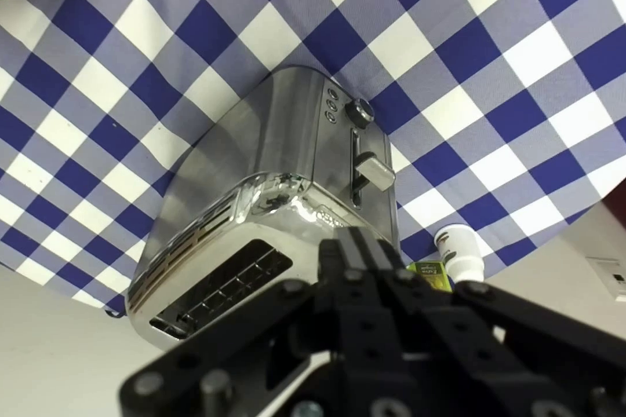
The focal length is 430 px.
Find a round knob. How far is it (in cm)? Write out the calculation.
Pixel: (360, 112)
Edges: (351, 101), (369, 123)
Apparent size = √((369 − 351)² + (123 − 101)²) = 28 px
Physical size ≈ 2.5 cm
Distance from the camera = focal length × physical size / apparent size = 430 × 2.5 / 28 = 38.4 cm
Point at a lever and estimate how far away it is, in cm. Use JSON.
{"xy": [376, 172], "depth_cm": 31.3}
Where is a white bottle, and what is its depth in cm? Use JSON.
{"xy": [459, 251], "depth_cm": 46.9}
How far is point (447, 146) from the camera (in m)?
0.429
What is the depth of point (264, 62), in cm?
39.3
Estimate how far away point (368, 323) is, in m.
0.099
